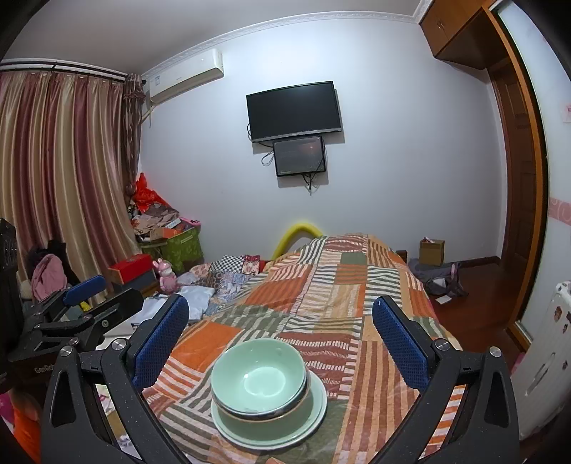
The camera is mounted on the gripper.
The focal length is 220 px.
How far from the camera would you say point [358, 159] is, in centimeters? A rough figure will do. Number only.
161
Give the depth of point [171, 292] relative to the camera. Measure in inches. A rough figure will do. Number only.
46
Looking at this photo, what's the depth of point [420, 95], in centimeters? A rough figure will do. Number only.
130
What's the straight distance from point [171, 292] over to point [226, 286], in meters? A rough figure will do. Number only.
0.34
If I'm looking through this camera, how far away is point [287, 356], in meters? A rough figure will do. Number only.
0.32
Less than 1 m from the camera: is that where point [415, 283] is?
yes
